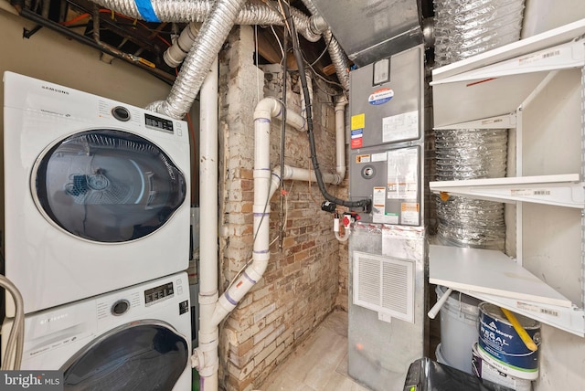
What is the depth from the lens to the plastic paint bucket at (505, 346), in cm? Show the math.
Edges: (482, 303), (536, 378)
True size across the view ≈ 38.8 cm
Size in the image = √((536 - 482)² + (378 - 303)²) = 92 px
Focal length ≈ 200 px
Depth = focal length × true size / size in the image = 200 × 38.8 / 92 = 84.3 cm
